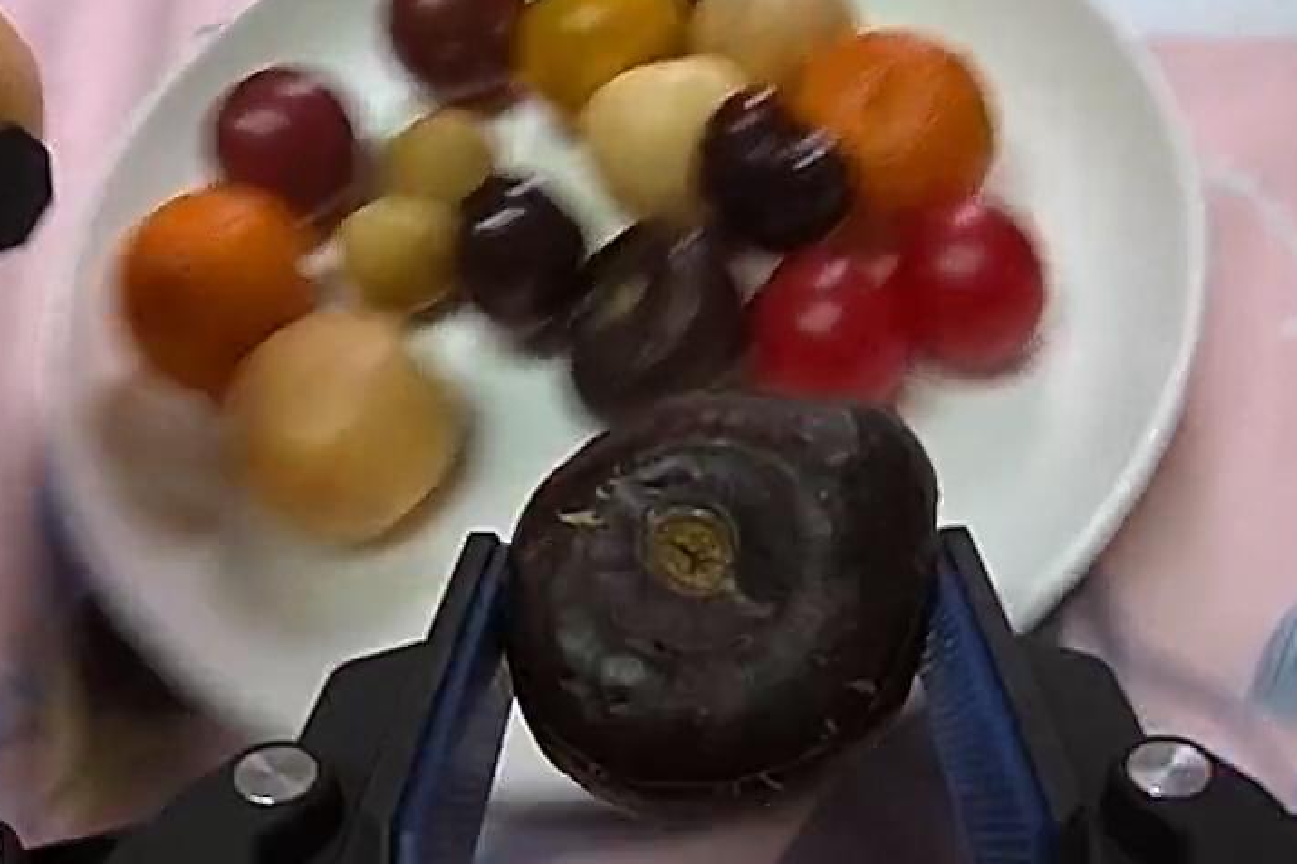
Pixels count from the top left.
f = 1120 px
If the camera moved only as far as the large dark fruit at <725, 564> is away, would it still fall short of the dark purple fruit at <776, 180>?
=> Yes.
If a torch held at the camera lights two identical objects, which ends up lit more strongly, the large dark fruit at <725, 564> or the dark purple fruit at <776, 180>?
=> The large dark fruit.
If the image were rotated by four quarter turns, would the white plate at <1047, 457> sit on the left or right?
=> Right.
